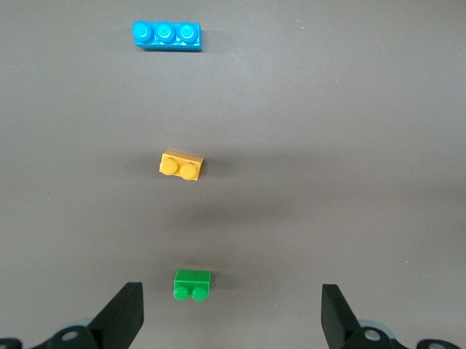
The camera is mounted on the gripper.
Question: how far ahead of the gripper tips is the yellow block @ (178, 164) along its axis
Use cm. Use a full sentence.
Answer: The along-axis distance from the fingertips to the yellow block @ (178, 164) works out to 32 centimetres.

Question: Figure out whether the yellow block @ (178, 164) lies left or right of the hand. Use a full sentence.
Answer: To reach the yellow block @ (178, 164), the hand has to go left.

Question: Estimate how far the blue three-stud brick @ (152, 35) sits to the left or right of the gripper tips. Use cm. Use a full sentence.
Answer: Relative to the jaws, the side-to-side position of the blue three-stud brick @ (152, 35) is 14 centimetres to the left.

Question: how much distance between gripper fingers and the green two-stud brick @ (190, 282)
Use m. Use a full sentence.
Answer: The straight-line distance between the gripper tips and the green two-stud brick @ (190, 282) is 0.41 metres.

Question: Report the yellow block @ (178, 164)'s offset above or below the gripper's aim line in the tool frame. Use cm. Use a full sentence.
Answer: The up/down move of the end effector in its own frame that lines it up with the yellow block @ (178, 164) is 5 centimetres up.

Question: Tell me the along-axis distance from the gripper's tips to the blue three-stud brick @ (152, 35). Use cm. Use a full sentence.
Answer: Measured along the approach axis, the fingertips are short of the blue three-stud brick @ (152, 35) by 29 centimetres.

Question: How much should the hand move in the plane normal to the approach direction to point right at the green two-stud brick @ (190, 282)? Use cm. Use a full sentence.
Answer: To center the green two-stud brick @ (190, 282) on the tool axis, the gripper moves 10 centimetres to the left and 16 centimetres down.

